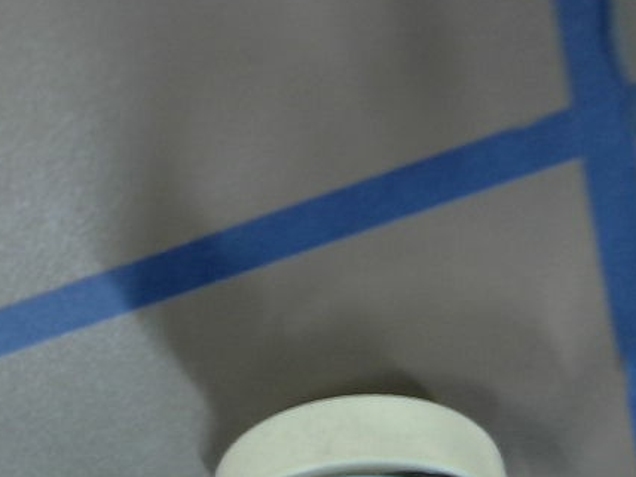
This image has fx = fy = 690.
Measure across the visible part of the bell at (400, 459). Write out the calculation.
Physical span: about 5.7 cm
Edge pixels: (220, 459), (503, 459)
Span in pixels = 503 - 220 = 283 px
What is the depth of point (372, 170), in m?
0.137
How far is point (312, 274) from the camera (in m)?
0.148
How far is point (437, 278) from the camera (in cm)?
14.9
